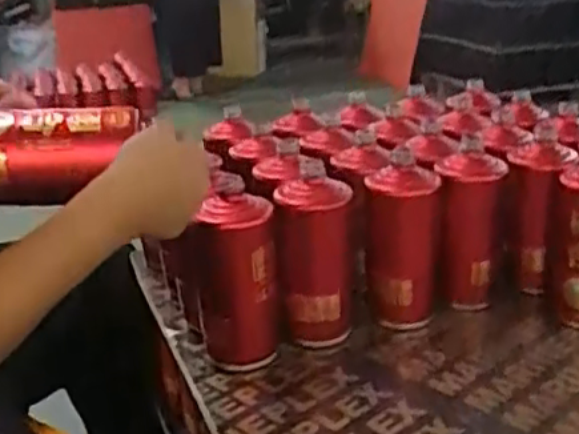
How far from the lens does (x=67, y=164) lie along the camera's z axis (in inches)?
25.58

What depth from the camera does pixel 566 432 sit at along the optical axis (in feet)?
2.28

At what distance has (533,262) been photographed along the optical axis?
2.911ft

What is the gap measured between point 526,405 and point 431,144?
0.32 meters

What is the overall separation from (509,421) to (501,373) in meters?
0.07

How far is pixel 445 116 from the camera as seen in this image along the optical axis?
1.06m

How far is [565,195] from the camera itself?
2.677 ft

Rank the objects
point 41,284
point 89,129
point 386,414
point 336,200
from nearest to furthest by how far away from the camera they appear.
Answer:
point 41,284 < point 89,129 < point 386,414 < point 336,200

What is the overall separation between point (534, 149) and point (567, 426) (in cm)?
32.9

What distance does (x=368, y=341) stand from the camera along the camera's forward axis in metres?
0.82

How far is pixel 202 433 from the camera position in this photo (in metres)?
1.03

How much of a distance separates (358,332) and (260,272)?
0.475ft

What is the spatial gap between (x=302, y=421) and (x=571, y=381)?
0.27 metres

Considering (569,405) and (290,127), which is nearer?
(569,405)

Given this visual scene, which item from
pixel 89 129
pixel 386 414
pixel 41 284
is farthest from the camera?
pixel 386 414

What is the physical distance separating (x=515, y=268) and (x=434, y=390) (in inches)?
8.29

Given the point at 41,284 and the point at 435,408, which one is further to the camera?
the point at 435,408

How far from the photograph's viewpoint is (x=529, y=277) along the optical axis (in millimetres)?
891

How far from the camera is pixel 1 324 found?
1.840 feet

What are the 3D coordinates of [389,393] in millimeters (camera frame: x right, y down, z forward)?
(95, 168, 755)

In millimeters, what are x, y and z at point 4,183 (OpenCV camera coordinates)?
(-235, -28, 669)

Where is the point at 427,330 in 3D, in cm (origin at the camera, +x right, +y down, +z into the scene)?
(14.9, 12.3, 85.5)

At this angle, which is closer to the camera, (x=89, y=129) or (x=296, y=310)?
(x=89, y=129)
